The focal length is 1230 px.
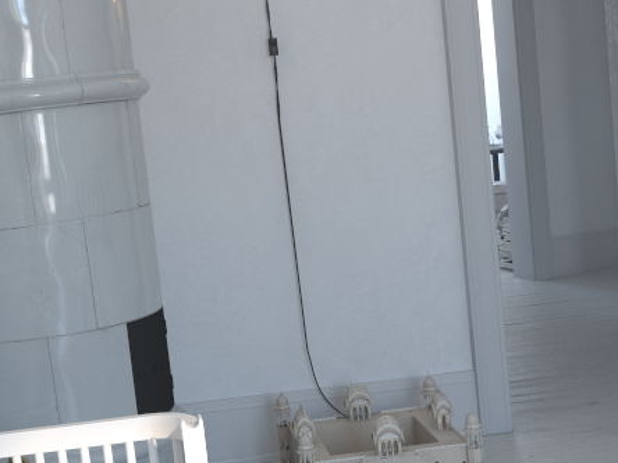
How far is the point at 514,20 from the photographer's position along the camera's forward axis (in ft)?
23.4

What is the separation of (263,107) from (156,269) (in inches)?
28.6

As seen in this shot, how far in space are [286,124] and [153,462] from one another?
8.37 feet

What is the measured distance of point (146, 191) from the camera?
3665mm

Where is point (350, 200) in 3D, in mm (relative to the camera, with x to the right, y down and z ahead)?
(134, -101, 4177)

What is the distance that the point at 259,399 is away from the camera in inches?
164

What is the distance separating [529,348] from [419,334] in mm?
1436

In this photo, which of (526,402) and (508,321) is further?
(508,321)

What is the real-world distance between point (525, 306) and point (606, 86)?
1629 millimetres

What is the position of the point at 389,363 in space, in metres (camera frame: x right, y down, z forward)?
(0.27, 0.45, 4.25)

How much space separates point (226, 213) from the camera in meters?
4.11

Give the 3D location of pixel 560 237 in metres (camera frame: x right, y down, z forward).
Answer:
(1.44, 0.04, 7.36)

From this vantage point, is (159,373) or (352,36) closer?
(159,373)

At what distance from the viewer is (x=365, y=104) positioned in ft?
13.6

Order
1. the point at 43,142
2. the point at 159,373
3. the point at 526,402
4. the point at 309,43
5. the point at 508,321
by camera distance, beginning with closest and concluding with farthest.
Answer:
the point at 43,142 < the point at 159,373 < the point at 309,43 < the point at 526,402 < the point at 508,321

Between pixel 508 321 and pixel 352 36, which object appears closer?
pixel 352 36

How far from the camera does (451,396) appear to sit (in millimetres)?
4276

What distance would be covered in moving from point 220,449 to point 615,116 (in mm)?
2676

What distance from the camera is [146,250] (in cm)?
361

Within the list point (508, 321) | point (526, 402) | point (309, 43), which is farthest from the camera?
point (508, 321)

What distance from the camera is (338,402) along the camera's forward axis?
421 centimetres

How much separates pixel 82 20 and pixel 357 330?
147 cm

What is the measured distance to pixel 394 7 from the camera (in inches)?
163
